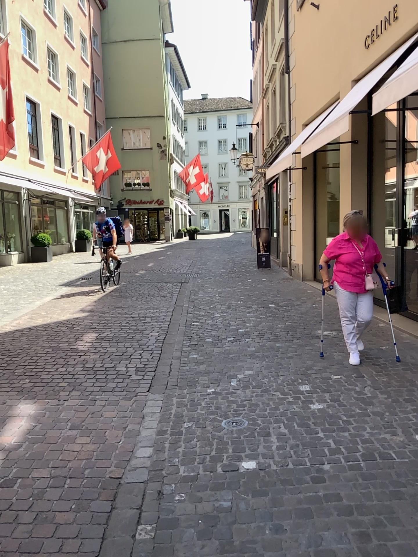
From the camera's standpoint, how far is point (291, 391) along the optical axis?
396 cm

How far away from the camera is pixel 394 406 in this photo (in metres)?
3.53

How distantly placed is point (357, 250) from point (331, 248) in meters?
0.25

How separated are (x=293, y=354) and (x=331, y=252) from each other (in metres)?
1.16

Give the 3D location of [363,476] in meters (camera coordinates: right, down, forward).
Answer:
(0.88, 1.14, 2.65)

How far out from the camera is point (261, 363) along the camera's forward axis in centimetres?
475

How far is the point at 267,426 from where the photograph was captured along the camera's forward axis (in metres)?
3.35

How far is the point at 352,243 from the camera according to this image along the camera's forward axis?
460cm

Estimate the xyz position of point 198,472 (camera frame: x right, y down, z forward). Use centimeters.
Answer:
(-7, 118, 281)

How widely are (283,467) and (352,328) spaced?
2.20 meters

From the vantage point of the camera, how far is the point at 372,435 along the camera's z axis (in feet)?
10.2

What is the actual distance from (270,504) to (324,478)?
1.30 feet

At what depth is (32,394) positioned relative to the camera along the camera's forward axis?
4.02 m

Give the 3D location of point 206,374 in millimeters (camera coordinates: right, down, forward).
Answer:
(-30, 948, 4516)

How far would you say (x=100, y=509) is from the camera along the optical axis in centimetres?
247

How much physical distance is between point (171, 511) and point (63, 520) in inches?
21.9

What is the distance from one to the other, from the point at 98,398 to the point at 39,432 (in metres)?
0.69

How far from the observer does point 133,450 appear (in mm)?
3104
